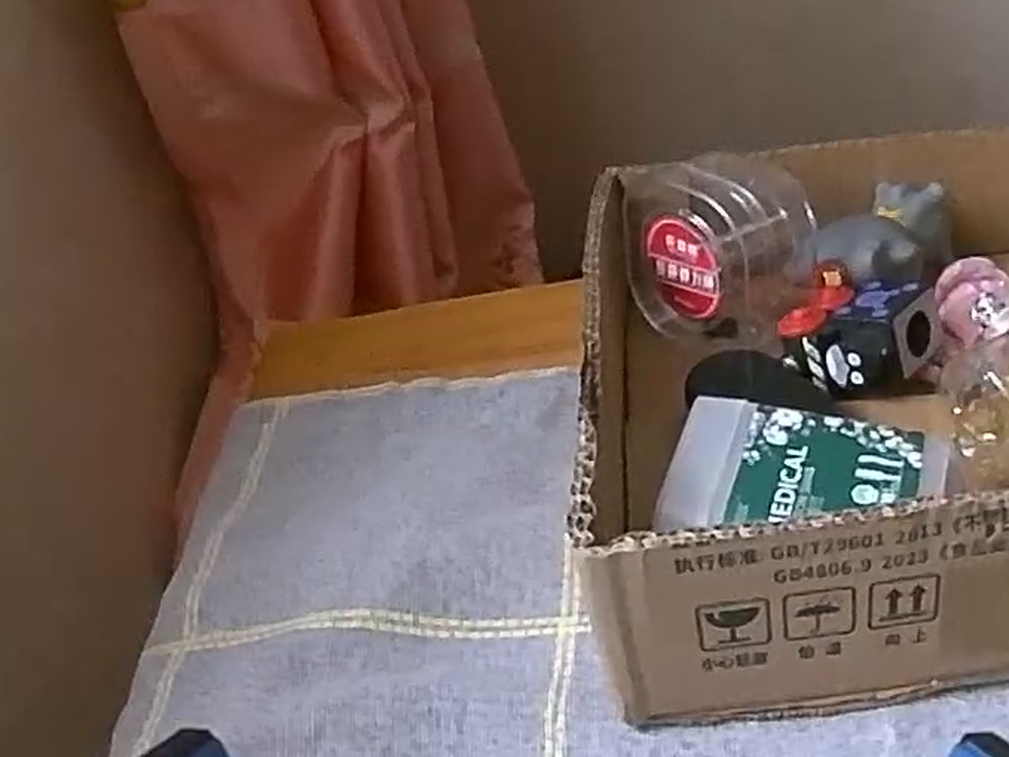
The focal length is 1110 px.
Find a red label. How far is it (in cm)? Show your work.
Position in the image: (678, 249)
Edge pixels: (665, 216), (707, 320)
Size in the image = √((707 - 665)² + (320 - 216)²) = 112 px
Real size ≈ 4.4 cm
Distance from the camera = focal length × real size / size in the image = 1110 × 4.4 / 112 = 43.6 cm
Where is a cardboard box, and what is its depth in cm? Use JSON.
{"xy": [877, 606], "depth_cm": 29.9}
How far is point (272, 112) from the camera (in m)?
0.700
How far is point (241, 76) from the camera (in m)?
0.676
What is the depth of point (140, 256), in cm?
73.1
